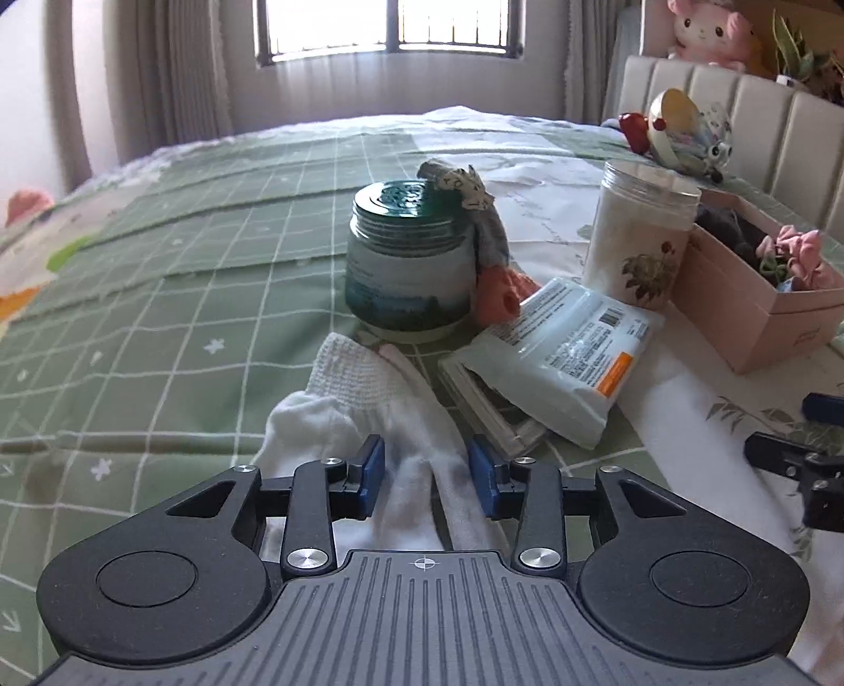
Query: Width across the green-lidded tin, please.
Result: 7.4 cm
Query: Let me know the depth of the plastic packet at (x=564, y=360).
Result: 19.7 cm
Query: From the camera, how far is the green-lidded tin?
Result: 20.5 cm
